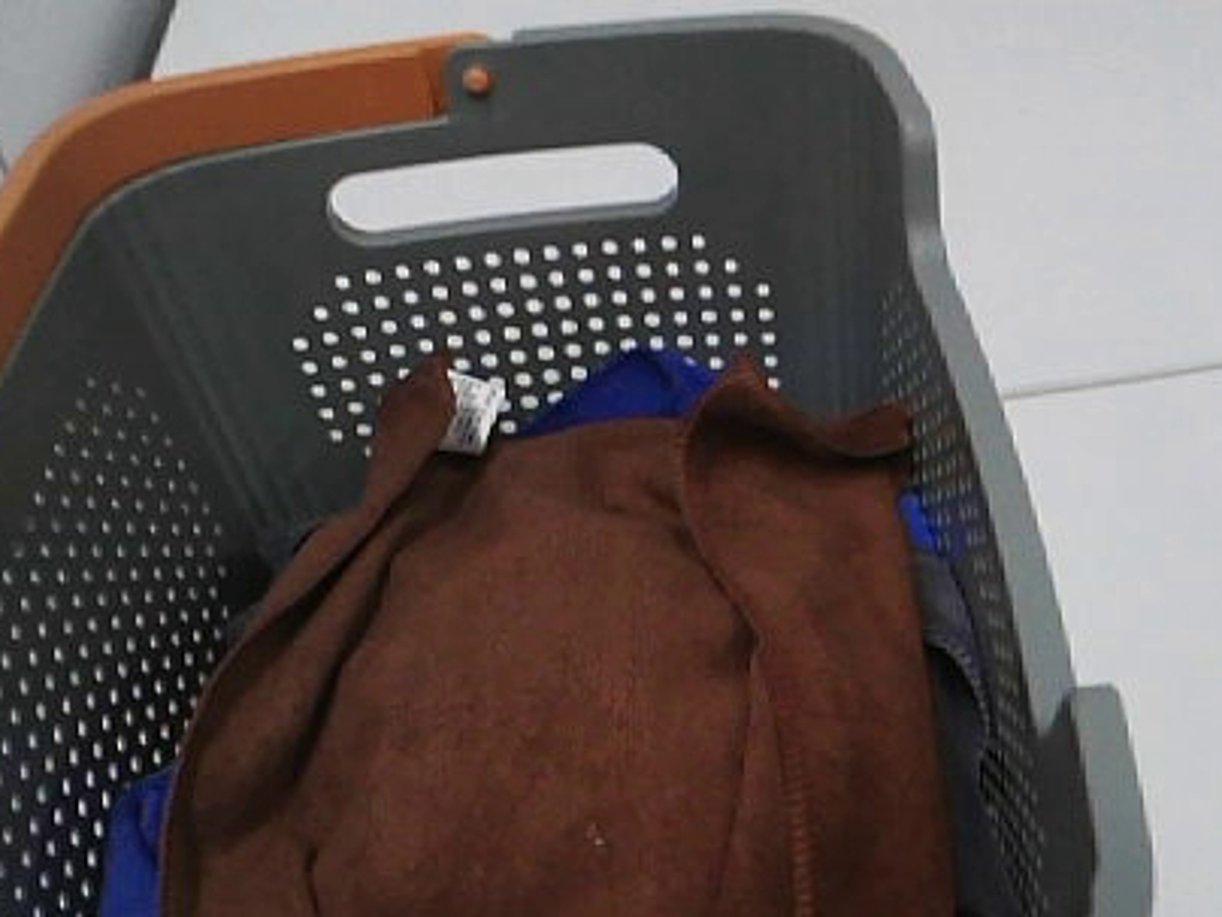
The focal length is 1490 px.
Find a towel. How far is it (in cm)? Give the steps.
Pixel: (558, 785)
Endpoints: (186, 765), (942, 765)
Apparent span = 942 - 186 = 756 px
True span ≈ 18.8 cm
Depth = focal length · true span / apparent span = 1490 · 18.8 / 756 = 37.1 cm
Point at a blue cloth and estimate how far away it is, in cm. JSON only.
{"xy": [615, 388], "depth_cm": 53.9}
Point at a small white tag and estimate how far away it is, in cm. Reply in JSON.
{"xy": [470, 410], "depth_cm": 51.7}
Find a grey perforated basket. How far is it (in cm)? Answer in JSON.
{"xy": [766, 180], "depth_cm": 50.0}
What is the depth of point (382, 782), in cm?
36.3
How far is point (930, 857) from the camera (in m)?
0.36
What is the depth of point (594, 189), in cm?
75.3
